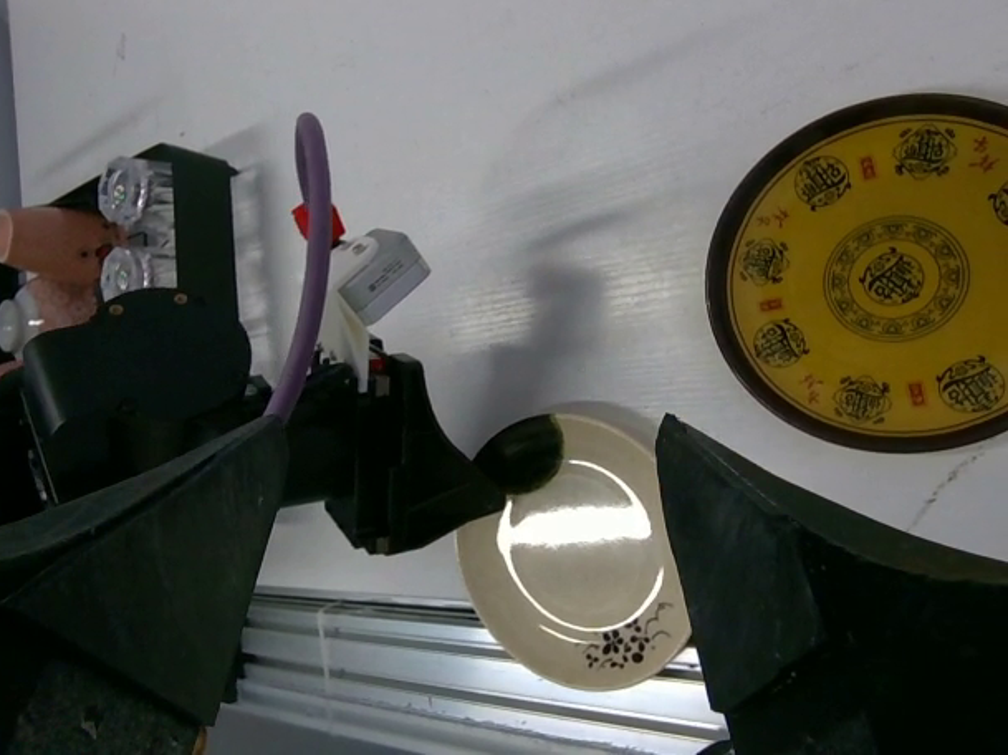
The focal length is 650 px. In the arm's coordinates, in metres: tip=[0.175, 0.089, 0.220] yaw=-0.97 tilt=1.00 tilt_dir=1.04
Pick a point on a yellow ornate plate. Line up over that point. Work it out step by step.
Yellow ornate plate: pixel (876, 267)
Where the gripper would land: (724, 387)
Error right in the image ≈ 0.067 m
Error up in the image ≈ 0.056 m
Image right, in the arm's axes = (cos(yaw), sin(yaw)) = (cos(-0.97), sin(-0.97)) = (0.565, -0.825)
Image up, in the arm's axes = (-sin(yaw), cos(yaw)) = (0.825, 0.565)
Move = error right × image right + error up × image up = 0.067 × (0.565, -0.825) + 0.056 × (0.825, 0.565) = (0.084, -0.024) m
Goal = tip + move = (0.175, 0.089) + (0.084, -0.024) = (0.259, 0.065) m
Distance to move = √(0.084² + (-0.024)²) = 0.087 m
Lined up before the move (within 0.02 m)? 0.087 ≥ 0.02, so no
